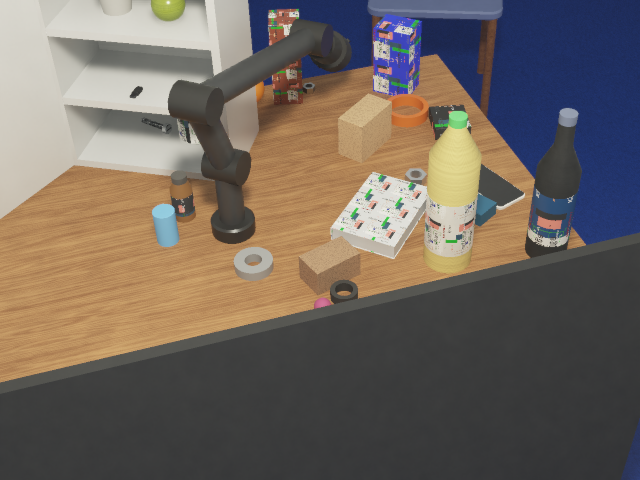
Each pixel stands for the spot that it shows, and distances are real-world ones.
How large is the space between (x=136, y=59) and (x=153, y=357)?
91.5cm

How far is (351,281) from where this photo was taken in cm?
167.2

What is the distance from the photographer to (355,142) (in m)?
1.942

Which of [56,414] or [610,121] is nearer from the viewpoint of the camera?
[56,414]

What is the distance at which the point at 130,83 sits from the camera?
1911mm

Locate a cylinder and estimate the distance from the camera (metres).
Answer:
(165,225), 1.750 metres

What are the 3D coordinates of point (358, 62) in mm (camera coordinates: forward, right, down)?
(3712, 152, -699)

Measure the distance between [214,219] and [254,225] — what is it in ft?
0.251

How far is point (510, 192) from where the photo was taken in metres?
1.866

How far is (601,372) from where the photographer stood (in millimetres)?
1592

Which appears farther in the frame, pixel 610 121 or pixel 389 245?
pixel 610 121

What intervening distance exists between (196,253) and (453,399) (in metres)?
0.563

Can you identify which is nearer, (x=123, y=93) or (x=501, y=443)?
(x=501, y=443)

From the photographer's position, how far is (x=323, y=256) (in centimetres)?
167.3

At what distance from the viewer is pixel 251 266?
1.710 m

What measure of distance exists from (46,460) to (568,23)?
3172mm

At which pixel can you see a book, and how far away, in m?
(381, 215), 1.789 m

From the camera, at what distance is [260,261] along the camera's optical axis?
5.709 ft

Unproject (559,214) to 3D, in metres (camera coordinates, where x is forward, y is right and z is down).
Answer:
(1.644, 0.418, -0.045)
